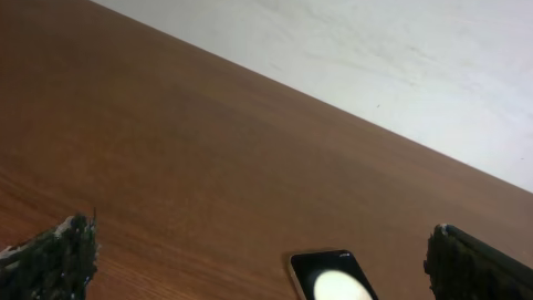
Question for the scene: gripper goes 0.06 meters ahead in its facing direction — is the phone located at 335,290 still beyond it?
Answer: Yes
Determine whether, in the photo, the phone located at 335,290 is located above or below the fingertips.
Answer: The phone located at 335,290 appears below the fingertips in the photo.
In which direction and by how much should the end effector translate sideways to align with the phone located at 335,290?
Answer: It's 5.8 centimeters to the right.
